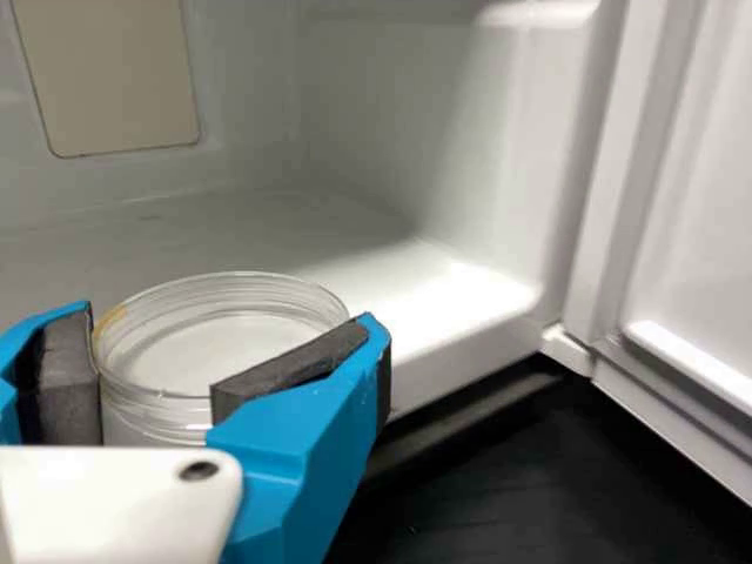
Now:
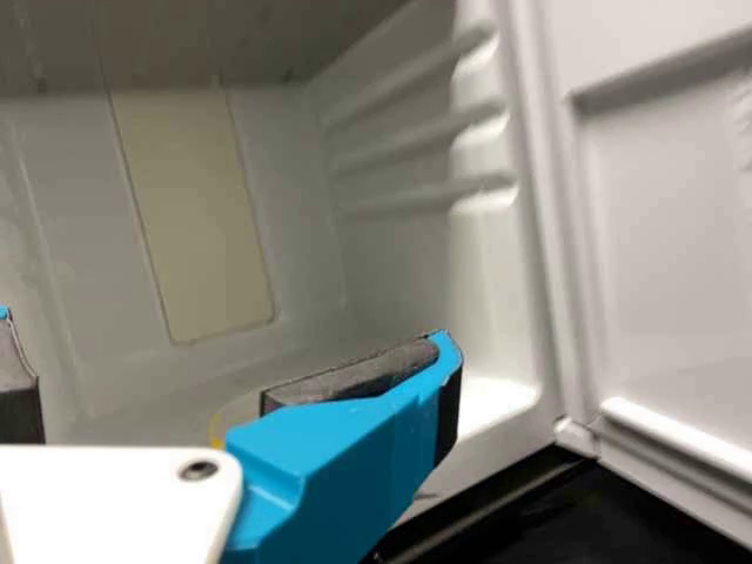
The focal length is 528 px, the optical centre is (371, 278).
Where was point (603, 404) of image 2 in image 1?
[630, 326]
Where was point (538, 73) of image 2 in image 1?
out of view
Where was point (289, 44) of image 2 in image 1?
out of view
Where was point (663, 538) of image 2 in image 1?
[649, 479]
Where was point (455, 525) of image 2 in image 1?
[410, 442]
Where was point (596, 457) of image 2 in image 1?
[590, 377]
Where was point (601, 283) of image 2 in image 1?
[690, 162]
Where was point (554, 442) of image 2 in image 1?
[539, 350]
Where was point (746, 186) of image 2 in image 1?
out of view
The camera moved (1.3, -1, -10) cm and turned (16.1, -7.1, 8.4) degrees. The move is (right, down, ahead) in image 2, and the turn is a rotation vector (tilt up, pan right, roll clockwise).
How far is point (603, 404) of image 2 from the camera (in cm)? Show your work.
Same point in image 1: (630, 326)
Lens distortion: small
Corrected for the turn = (630, 326) rotated by (-16.1, 7.1, -8.4) degrees = (753, 443)
Disparity in x = 753 - 603 = 150 px
Pixels from centre = 753 - 371 = 382 px
Depth = (focal length · move right - pixels from centre · move ahead) / disparity = (528 · 1.3 - 382 · (-10)) / 150 = (686.4 - (-3820)) / 150 = 4506.4 / 150 = 30.0 cm
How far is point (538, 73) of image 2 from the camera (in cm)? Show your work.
Same point in image 1: out of view, so can't triangulate
Depth by eye ≈ 28.9 cm
